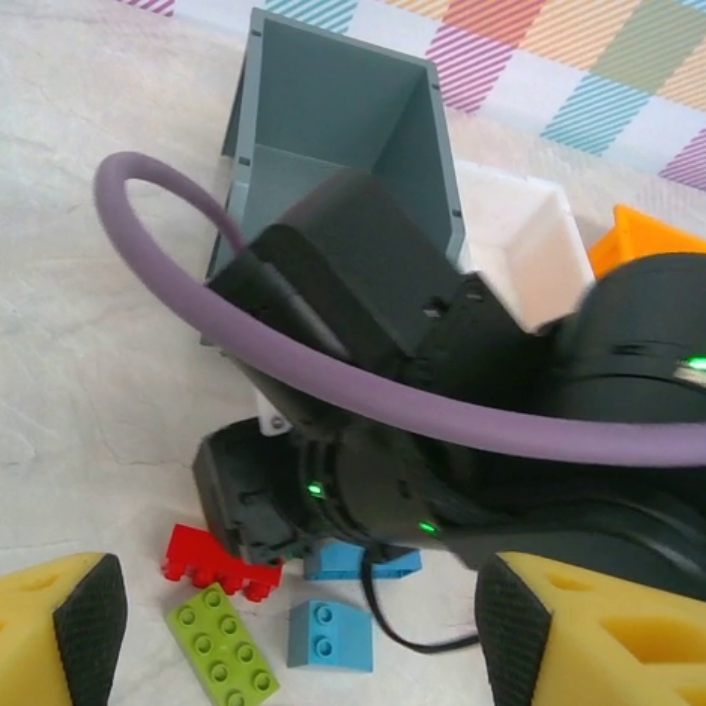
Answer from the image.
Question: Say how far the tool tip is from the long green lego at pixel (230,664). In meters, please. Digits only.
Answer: 0.245

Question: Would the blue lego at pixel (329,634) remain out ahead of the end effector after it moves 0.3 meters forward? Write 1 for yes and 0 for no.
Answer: 0

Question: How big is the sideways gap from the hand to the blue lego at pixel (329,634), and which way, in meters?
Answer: right: 0.017

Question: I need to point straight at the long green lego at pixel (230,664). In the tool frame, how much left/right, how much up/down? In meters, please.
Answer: left: 0.034 and down: 0.201

